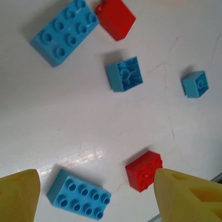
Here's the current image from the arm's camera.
Query: Is the breadth of the long blue brick at x=79, y=194 smaller than 1.3 cm?
Result: No.
Query: Please tell me the depth of the long blue brick at x=79, y=194 as seen from the camera.
Result: The long blue brick at x=79, y=194 sits about 18 cm away.
Query: How much is the width of the small blue brick at x=195, y=83?
Result: Close to 4 cm.
Query: Guess how far the small blue brick at x=195, y=83 is from the lens.
Result: Looks like 27 cm.
